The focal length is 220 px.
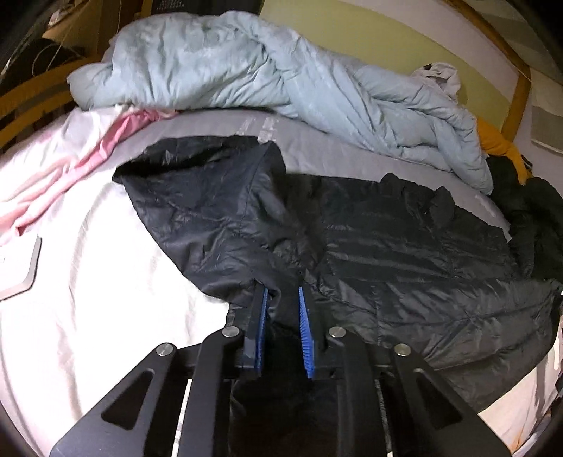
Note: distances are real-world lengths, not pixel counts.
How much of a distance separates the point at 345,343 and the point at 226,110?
25.56 inches

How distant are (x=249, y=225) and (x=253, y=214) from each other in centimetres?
1.1

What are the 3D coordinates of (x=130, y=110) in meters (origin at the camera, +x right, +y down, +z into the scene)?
(-0.347, -0.289, 0.351)

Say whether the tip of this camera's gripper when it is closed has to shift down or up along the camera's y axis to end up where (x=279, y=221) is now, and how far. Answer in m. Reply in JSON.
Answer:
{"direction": "up", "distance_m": 0.046}

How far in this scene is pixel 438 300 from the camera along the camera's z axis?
0.189 meters

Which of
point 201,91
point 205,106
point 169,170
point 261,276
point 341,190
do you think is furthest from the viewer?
point 205,106

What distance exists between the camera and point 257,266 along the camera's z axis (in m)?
0.165

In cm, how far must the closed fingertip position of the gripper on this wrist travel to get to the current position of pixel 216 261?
6.6

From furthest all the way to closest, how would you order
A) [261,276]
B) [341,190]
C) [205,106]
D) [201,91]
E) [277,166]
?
1. [205,106]
2. [201,91]
3. [341,190]
4. [277,166]
5. [261,276]

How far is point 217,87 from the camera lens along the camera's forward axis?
1.471 ft

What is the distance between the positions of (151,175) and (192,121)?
0.982 ft

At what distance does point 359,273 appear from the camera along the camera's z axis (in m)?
0.202

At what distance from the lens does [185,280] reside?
17.7 cm

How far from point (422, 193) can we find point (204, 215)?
1.267 ft

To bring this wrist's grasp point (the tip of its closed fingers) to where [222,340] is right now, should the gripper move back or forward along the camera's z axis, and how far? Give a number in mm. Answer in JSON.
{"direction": "back", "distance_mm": 59}

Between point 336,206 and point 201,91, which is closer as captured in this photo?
point 336,206

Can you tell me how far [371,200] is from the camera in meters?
0.301

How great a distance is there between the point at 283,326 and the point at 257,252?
6.6cm

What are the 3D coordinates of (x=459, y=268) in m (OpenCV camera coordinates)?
(0.267, 0.050, 0.234)

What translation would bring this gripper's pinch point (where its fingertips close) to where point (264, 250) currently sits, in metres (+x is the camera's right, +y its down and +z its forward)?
(-0.012, -0.021, 0.047)

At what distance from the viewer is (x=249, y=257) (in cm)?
17.0

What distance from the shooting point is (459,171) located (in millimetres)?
558

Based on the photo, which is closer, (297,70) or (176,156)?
(176,156)

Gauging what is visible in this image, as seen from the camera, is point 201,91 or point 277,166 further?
point 201,91

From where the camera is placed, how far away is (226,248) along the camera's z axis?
0.175 m

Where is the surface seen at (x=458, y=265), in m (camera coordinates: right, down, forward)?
(0.268, 0.047, 0.237)

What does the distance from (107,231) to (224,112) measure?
0.490 m
